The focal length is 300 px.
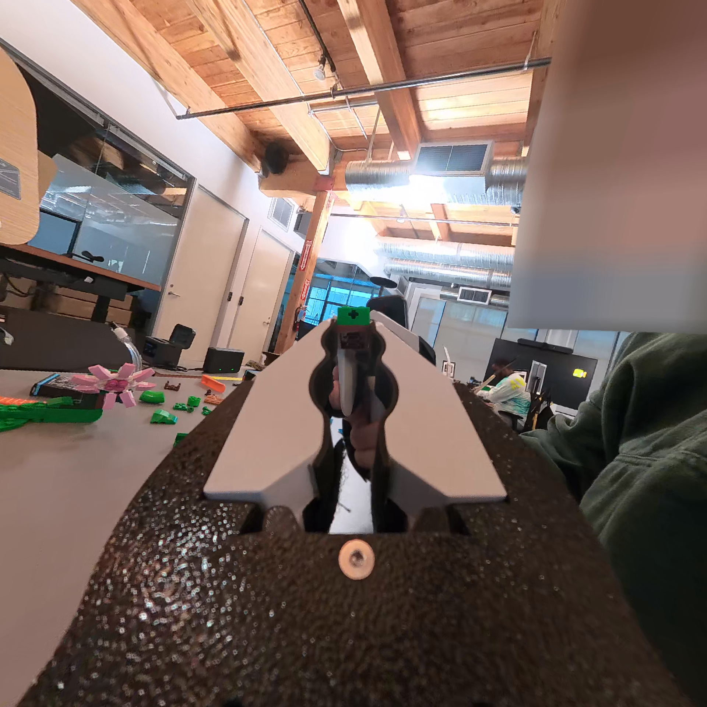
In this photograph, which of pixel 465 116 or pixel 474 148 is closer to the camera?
pixel 474 148

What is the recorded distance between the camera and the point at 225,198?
4.267m

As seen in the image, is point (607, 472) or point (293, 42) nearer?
point (607, 472)

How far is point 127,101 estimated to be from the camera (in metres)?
3.081

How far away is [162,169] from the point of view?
3.576 metres

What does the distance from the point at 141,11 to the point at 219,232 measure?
2140 millimetres

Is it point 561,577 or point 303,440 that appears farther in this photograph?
point 303,440

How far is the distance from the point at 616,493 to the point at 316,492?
0.732 ft

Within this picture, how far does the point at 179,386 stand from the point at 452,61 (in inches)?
135.83

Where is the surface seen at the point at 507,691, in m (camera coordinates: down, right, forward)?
(0.043, 0.019, 0.038)

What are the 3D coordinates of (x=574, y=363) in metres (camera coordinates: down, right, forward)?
(0.154, 3.372, 4.516)

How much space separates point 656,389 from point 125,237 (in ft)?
14.878

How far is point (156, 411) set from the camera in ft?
1.116

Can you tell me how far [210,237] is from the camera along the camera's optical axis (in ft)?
14.001

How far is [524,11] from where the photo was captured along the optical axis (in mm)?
2066

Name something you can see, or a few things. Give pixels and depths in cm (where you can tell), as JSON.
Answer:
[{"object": "pink flower", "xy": [113, 384], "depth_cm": 28.0}, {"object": "green sleeve", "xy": [631, 478]}, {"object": "small green brick", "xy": [354, 315], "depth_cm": 14.0}, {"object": "grey table", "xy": [76, 478], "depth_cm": 20.5}, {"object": "green stem build", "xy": [46, 413], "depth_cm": 26.5}]

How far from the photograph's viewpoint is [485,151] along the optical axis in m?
2.555

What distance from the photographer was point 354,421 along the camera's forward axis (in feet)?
0.790
